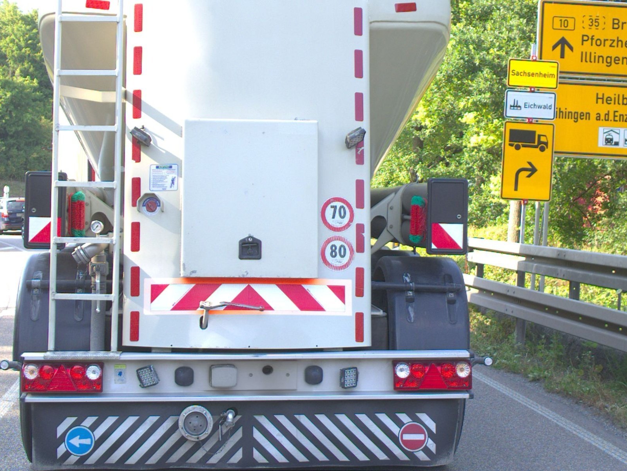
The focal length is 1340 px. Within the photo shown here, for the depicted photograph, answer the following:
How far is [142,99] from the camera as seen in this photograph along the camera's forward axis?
733cm

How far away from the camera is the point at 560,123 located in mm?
15385

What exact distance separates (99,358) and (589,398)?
4.82 metres

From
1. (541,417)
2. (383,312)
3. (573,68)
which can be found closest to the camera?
(383,312)

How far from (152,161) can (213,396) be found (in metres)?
1.32

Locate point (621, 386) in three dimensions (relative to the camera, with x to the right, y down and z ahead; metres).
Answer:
(2.51, 1.22, 10.98)

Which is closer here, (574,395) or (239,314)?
(239,314)

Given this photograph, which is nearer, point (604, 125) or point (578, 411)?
point (578, 411)

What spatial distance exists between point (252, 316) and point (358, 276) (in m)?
0.64

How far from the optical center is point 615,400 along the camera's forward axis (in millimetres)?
10390

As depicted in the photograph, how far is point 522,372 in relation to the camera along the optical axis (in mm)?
12468

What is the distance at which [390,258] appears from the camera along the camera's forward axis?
8990mm

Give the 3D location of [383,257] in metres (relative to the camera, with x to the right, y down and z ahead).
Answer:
(0.44, 0.14, 8.55)

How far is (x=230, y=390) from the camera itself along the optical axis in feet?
23.4

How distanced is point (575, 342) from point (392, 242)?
487cm

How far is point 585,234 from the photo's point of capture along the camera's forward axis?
31.4 meters

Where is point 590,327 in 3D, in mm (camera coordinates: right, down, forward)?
(2375, 785, 11554)

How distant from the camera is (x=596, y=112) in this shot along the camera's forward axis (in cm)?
1764

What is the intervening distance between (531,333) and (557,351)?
56 centimetres

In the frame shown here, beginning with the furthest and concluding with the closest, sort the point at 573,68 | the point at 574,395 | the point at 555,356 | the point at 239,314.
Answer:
the point at 573,68 → the point at 555,356 → the point at 574,395 → the point at 239,314

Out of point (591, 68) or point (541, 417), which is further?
point (591, 68)

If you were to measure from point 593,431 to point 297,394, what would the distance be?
3166mm

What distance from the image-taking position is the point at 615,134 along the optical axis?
695 inches
